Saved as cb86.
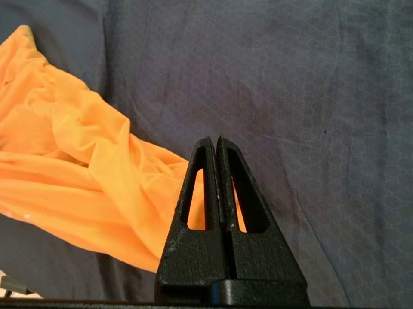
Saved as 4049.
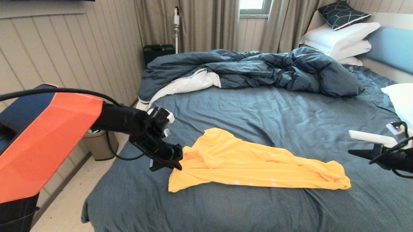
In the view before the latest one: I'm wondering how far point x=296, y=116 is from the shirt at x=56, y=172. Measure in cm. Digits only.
23.0
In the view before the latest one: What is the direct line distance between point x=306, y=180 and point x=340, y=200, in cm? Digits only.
2.5
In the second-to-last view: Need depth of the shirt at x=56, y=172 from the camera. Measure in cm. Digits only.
26.7
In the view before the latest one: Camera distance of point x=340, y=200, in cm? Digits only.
18.6
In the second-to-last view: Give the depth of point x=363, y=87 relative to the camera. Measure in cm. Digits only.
19.2
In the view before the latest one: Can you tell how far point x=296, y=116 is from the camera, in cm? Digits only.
21.0
